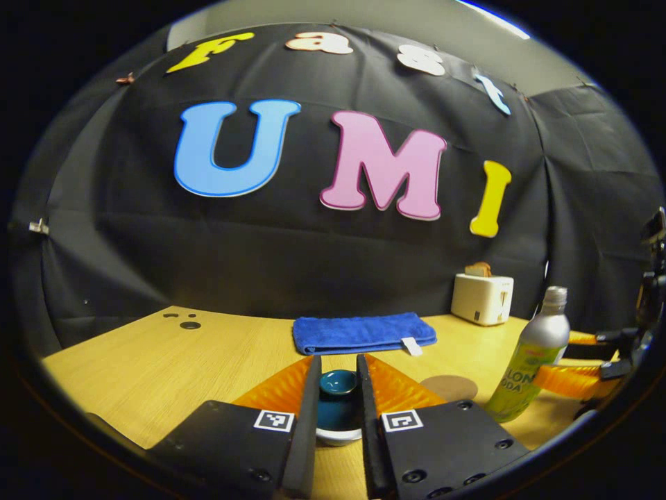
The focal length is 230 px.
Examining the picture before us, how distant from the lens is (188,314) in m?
0.539

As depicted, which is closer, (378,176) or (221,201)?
(221,201)

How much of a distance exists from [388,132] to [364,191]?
24.7cm

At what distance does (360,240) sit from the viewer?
24.32 inches

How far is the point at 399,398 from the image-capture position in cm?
7.4

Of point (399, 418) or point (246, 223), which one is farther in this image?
point (246, 223)

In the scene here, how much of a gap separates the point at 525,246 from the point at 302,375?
0.991 metres

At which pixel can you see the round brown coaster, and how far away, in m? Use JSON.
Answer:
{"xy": [448, 387], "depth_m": 0.252}

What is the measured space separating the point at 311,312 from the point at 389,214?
38.9 cm

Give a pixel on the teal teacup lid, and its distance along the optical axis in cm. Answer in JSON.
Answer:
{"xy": [339, 411], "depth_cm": 8.8}

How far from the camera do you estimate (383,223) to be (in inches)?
24.56

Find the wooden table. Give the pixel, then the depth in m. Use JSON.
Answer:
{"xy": [173, 361], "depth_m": 0.263}

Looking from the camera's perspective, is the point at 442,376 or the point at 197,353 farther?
the point at 197,353

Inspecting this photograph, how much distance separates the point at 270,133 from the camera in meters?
0.521

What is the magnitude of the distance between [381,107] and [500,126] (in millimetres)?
603

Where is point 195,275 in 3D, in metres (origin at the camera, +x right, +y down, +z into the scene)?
(-0.394, 0.079, 0.555)

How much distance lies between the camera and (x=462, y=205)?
25.73 inches

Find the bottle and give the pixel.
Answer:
[528,368]

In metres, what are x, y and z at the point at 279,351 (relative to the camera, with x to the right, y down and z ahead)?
(-0.110, 0.229, 0.403)

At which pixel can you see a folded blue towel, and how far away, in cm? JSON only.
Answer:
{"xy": [362, 331], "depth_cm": 47.4}

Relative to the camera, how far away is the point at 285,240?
58.3 cm

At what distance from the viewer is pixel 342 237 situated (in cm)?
60.8

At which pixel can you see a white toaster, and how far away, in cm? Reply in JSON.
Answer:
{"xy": [482, 299], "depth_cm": 57.3}
